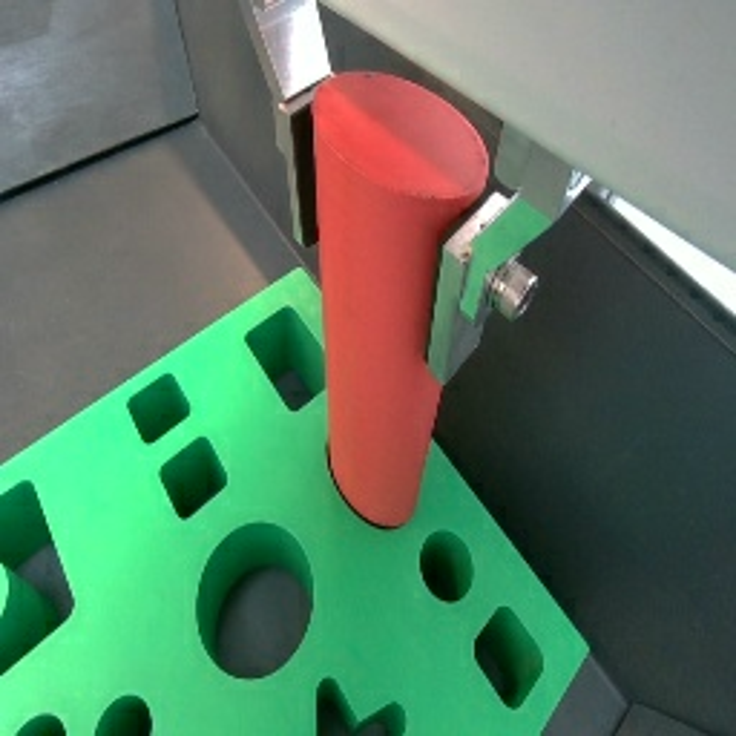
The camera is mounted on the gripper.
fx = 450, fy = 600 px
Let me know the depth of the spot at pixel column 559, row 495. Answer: 24.6 centimeters
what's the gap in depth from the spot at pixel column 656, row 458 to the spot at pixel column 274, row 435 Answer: 3.8 centimeters
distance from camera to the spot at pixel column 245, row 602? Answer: 25.1 centimeters
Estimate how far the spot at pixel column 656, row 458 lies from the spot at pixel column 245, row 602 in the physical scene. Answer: 21.7 centimeters
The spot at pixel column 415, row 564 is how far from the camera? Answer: 21.8 centimeters
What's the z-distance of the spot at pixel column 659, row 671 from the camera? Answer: 22.6 centimeters
